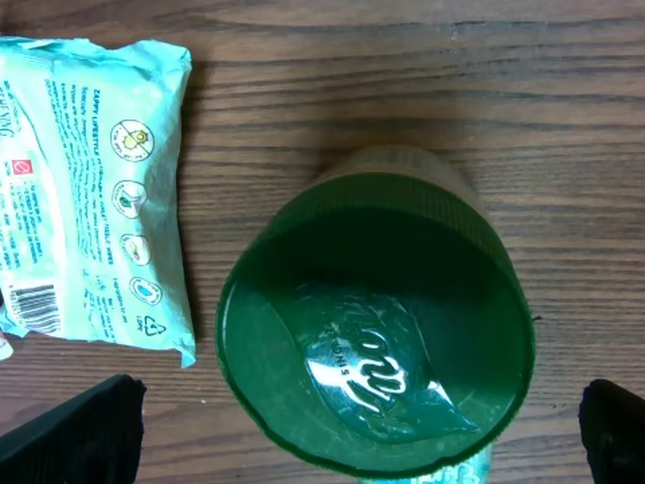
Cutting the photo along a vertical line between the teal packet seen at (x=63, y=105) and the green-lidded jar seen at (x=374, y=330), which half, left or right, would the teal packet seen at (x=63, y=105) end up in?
left

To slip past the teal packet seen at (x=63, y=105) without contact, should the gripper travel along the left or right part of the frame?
right

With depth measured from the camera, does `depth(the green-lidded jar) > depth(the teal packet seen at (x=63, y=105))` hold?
no

